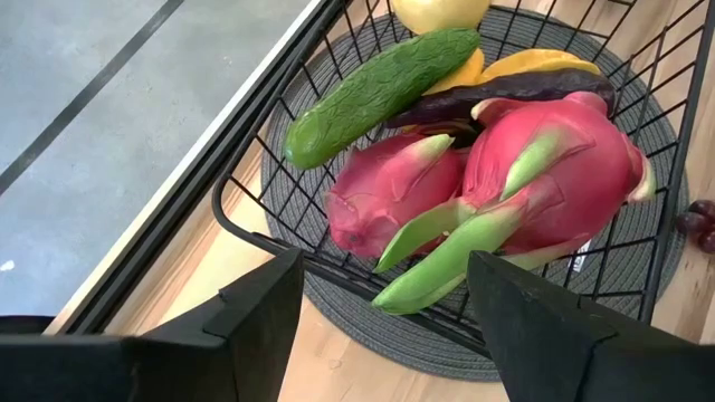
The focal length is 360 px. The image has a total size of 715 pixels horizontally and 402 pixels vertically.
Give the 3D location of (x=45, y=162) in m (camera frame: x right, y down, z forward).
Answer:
(-1.284, -0.172, 1.459)

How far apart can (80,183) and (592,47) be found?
1700 mm

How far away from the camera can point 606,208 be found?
0.179m

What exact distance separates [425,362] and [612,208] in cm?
16.7

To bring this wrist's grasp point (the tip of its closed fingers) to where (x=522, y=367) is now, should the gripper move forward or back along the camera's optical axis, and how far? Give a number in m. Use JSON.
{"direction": "back", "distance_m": 0.031}

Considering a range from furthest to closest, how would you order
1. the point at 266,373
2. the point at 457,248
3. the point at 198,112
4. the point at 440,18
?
1. the point at 198,112
2. the point at 440,18
3. the point at 457,248
4. the point at 266,373

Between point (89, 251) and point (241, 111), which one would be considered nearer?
point (241, 111)

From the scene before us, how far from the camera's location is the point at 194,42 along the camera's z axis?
1.630 m

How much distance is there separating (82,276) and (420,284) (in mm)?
1525

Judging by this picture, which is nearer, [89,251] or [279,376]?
[279,376]

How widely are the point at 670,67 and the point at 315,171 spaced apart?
13.91 inches

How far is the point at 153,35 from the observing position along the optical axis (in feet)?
5.473

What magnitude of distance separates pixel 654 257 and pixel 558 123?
7.7 cm

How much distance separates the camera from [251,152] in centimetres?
34.9

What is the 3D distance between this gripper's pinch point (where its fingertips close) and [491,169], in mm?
110

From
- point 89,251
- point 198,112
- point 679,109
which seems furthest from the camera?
point 198,112

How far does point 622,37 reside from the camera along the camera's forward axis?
1.177 feet

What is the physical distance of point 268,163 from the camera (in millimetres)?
340

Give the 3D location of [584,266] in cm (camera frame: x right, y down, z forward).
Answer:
(17.8, 4.9, 28.5)

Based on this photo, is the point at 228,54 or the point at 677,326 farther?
the point at 228,54

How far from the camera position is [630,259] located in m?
0.284

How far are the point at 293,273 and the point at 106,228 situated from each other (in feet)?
5.080

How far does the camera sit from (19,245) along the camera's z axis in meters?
1.337

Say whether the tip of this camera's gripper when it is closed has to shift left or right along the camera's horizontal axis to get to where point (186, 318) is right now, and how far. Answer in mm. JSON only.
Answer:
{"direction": "left", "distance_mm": 41}

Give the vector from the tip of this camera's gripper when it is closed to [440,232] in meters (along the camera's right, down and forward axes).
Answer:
(0.028, -0.006, 0.064)

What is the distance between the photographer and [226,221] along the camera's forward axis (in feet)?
0.627

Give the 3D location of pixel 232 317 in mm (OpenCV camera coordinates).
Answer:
(-23, 20, 64)
